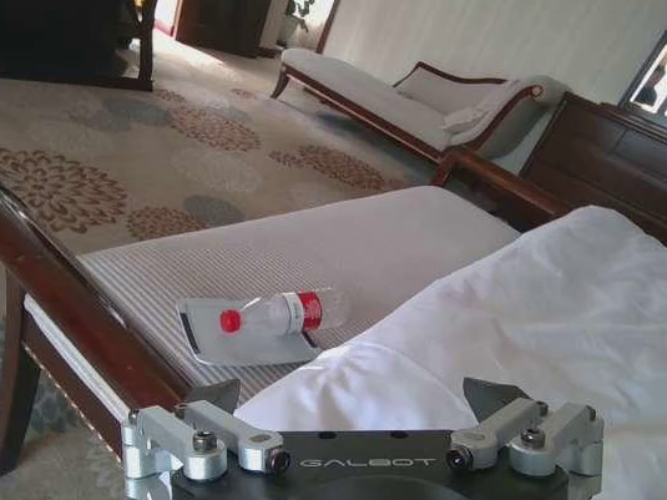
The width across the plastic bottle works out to 6 centimeters.
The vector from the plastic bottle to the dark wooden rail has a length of 31 centimeters.
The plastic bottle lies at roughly 72 centimeters from the camera.
